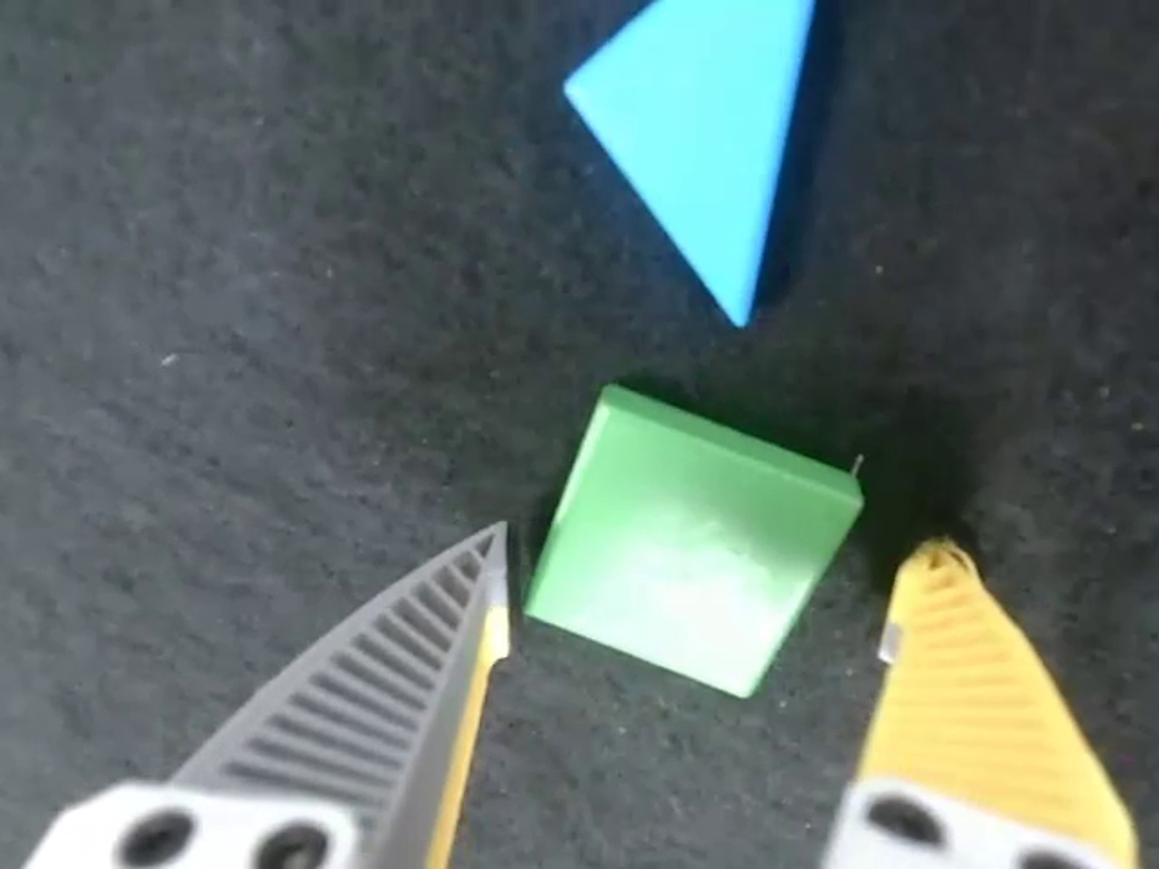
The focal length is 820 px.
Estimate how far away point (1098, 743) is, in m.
0.117
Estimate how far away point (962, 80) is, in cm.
8.9
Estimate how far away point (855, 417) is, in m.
0.109
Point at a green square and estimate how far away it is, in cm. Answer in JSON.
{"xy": [698, 563], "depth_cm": 11.8}
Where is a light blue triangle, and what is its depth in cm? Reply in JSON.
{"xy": [707, 127], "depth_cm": 9.5}
